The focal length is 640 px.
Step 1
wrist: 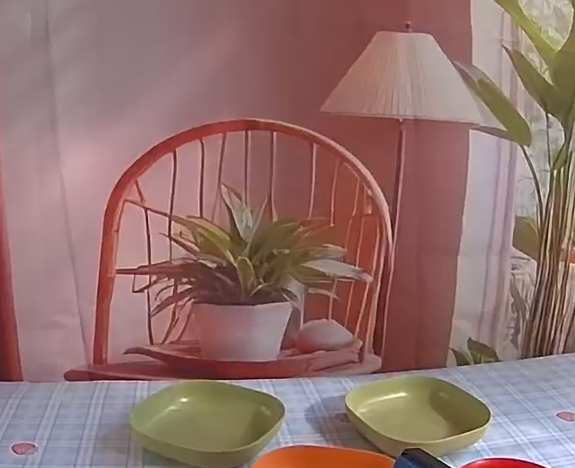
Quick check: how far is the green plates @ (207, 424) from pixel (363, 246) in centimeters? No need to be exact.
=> 37
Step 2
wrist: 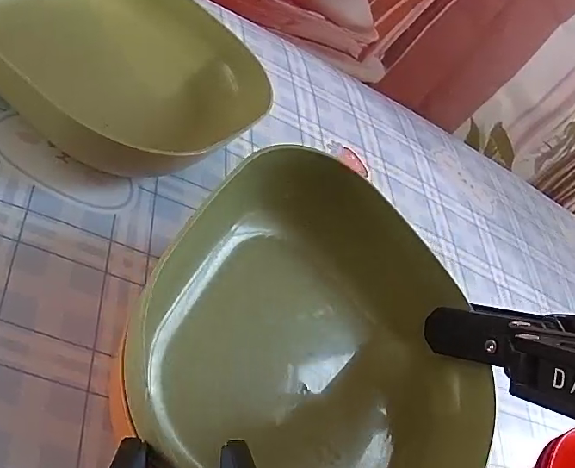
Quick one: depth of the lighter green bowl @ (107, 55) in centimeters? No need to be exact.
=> 31
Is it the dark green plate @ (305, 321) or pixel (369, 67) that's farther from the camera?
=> pixel (369, 67)
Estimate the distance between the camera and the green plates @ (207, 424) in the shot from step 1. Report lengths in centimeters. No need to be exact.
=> 67
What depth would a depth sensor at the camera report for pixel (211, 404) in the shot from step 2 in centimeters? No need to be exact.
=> 18
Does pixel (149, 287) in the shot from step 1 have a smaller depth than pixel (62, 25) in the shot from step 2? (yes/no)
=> no
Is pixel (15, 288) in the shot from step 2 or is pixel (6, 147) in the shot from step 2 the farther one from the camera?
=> pixel (6, 147) in the shot from step 2
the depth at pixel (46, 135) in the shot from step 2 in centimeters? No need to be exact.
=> 24
